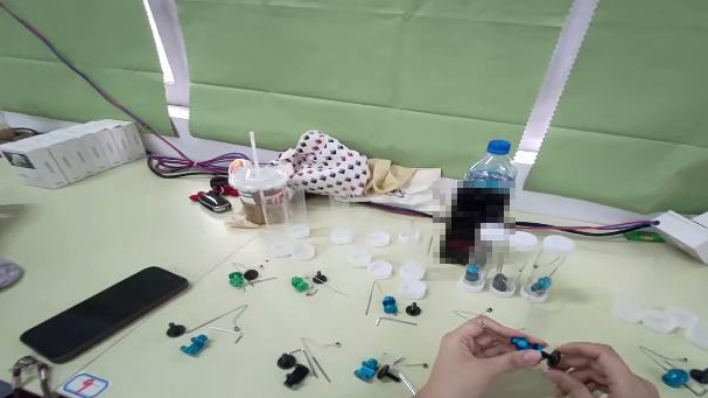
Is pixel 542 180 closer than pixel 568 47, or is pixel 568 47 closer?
pixel 568 47

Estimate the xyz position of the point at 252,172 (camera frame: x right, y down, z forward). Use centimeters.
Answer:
(-16.7, -5.8, 64.9)

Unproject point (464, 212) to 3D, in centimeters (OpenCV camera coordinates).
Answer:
(15.9, 2.6, 51.3)

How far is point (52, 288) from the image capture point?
52.8cm

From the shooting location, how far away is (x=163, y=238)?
636mm

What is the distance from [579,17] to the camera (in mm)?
508

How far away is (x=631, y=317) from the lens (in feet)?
1.450

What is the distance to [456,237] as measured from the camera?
51.7cm

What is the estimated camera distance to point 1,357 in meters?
0.421

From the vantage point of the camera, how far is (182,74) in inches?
34.68

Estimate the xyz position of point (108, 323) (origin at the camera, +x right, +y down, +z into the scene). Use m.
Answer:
(-0.288, 0.196, 0.465)

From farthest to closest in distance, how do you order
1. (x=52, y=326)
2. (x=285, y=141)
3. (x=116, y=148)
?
(x=116, y=148) > (x=285, y=141) > (x=52, y=326)

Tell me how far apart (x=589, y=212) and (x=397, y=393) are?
0.514 metres

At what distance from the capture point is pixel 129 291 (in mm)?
513

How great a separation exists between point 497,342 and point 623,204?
0.444 meters

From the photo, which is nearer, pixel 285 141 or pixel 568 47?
pixel 568 47

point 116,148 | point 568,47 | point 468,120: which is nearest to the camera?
point 568,47

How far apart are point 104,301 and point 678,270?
0.827 metres

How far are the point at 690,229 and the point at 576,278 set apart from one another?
0.219 m

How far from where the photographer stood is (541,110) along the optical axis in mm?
593

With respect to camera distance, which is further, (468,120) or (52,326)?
(468,120)

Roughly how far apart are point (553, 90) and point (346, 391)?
62.3 centimetres

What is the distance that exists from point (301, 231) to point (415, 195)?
239mm
